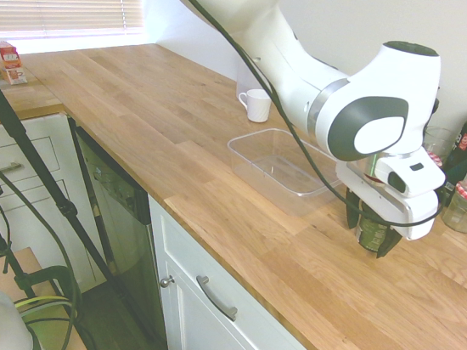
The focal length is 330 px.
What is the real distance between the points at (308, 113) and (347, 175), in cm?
20.6
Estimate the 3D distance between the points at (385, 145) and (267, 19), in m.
0.20
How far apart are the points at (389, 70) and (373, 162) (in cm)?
13.3
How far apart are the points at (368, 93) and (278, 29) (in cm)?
13.1
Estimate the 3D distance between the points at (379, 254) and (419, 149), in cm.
20.4
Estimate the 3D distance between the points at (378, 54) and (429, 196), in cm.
20.2
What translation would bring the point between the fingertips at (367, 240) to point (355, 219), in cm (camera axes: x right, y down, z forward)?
-1.8, -3.9, 1.5
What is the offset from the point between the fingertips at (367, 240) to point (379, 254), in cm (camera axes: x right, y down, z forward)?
0.8, 1.8, -4.4
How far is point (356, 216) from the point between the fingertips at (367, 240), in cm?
5.0
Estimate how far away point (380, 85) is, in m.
0.38
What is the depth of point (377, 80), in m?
0.38
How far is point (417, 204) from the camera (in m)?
0.45
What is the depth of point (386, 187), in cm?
48.3
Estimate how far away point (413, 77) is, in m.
0.39
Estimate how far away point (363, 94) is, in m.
0.38
